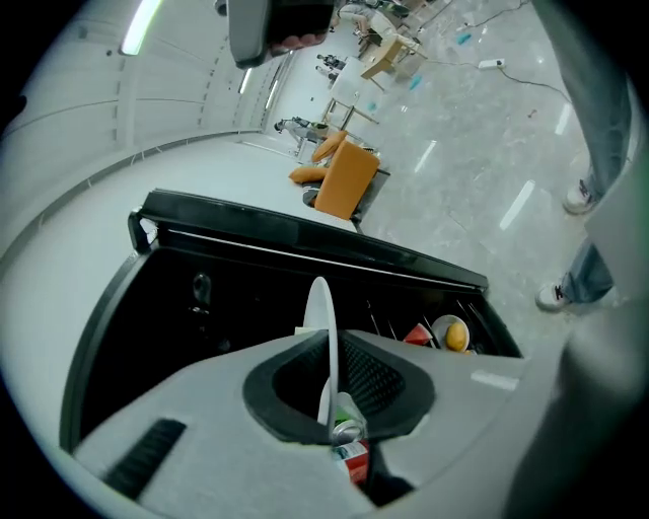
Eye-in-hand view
nearest pick (the surface at (230, 194), the surface at (435, 255)): surface at (435, 255)
nearest pick (the surface at (204, 261), the surface at (410, 197)): surface at (204, 261)
nearest pick (the surface at (421, 179), the surface at (300, 188)): surface at (421, 179)
